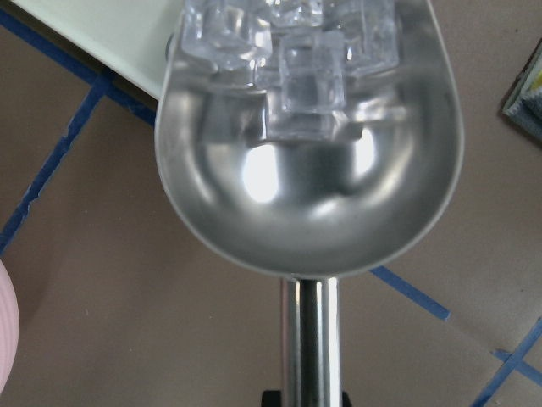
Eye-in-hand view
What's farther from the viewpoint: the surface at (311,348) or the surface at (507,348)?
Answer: The surface at (507,348).
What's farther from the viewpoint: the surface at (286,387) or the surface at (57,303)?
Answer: The surface at (57,303).
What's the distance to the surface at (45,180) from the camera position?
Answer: 29 cm.
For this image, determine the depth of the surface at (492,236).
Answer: 31 cm.
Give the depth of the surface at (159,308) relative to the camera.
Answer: 31 cm.
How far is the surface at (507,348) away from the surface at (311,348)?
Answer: 30 cm.
